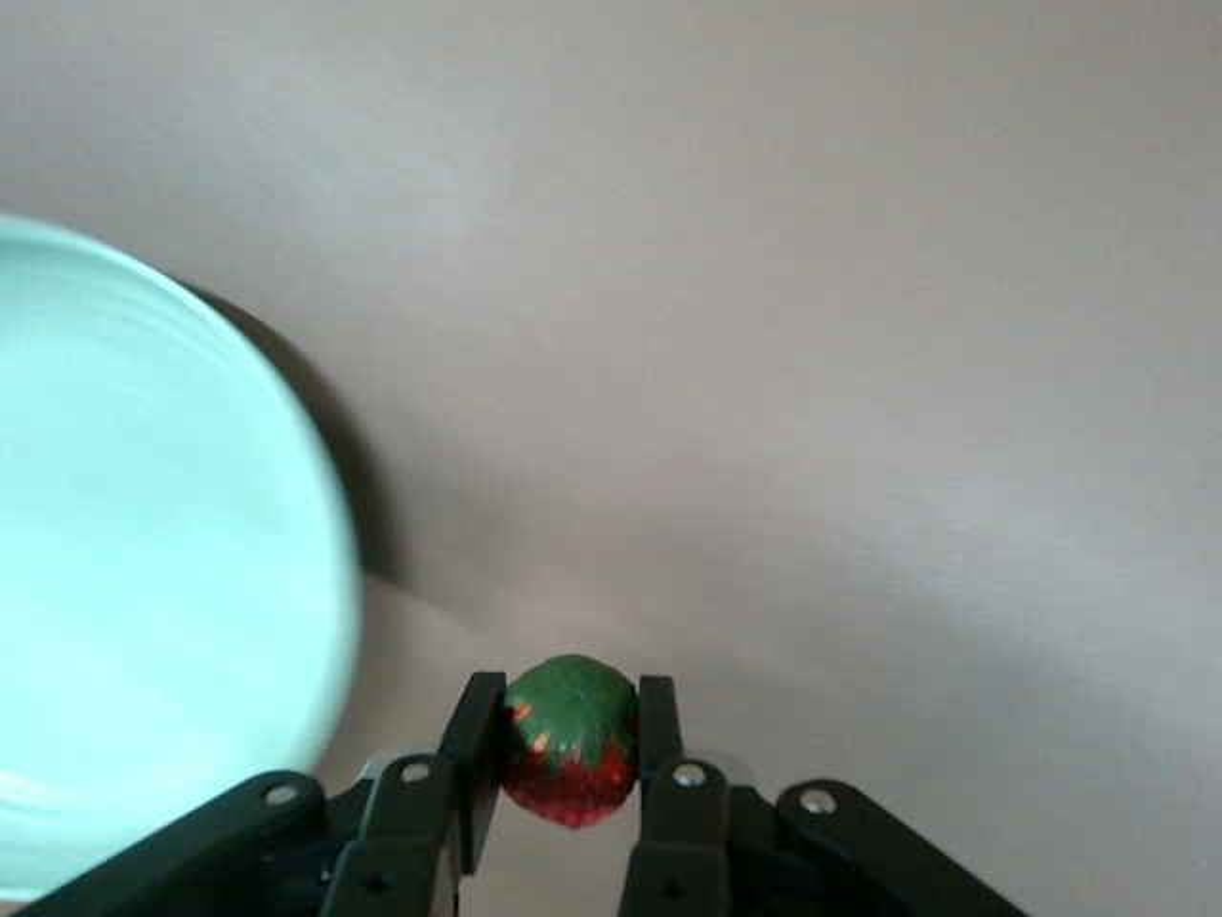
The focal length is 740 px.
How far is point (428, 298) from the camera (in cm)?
22.6
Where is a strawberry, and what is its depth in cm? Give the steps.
Pixel: (569, 744)
Edges: (570, 656), (570, 828)
Span in pixels = 828 - 656 = 172 px
Real span ~ 3.1 cm
Distance from the camera = focal length * real span / span in pixels = 740 * 3.1 / 172 = 13.3 cm
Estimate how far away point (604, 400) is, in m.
0.229
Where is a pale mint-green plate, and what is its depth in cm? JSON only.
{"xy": [155, 612], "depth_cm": 23.2}
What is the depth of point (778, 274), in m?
0.225
